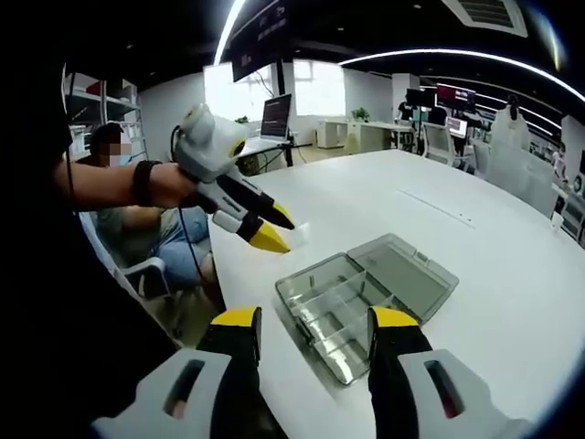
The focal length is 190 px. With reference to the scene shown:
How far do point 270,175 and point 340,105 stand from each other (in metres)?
5.355

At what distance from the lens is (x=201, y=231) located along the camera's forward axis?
3.077ft

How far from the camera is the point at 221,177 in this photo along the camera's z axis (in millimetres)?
233

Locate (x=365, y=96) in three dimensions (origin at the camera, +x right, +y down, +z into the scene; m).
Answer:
(1.851, -4.015, 5.000)

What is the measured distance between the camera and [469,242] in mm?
333

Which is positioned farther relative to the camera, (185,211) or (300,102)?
(300,102)

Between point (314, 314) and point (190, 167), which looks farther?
point (314, 314)

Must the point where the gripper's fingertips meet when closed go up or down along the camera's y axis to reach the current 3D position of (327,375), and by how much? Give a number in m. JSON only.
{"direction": "down", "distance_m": 0.122}

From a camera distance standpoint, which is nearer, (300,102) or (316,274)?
(316,274)

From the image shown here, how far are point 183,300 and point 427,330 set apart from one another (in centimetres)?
137.3

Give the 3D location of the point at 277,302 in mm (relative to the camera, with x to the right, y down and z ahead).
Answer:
(-45, 121, 274)

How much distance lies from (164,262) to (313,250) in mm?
694

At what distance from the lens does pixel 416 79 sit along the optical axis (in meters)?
4.187

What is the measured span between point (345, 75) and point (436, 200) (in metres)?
5.979

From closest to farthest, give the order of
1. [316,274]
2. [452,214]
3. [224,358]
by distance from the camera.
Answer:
1. [224,358]
2. [316,274]
3. [452,214]

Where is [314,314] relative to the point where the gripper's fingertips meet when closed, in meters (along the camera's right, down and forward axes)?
(0.000, 0.071, 0.118)

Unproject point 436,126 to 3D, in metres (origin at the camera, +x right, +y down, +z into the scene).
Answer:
(1.445, -1.071, 1.602)

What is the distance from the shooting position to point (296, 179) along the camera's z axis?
729 mm

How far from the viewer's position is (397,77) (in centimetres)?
445.0

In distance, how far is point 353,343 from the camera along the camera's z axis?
20.6 centimetres

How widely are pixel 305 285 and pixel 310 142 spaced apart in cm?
533.6

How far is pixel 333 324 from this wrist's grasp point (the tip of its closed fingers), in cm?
13.7

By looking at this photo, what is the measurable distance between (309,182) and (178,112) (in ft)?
15.059

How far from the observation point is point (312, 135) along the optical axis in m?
5.002

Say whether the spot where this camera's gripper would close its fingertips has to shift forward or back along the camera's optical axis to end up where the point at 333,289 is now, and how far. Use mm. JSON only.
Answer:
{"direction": "forward", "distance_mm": 102}

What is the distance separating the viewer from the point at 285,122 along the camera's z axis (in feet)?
2.747

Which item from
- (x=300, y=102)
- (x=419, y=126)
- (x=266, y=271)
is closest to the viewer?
(x=266, y=271)
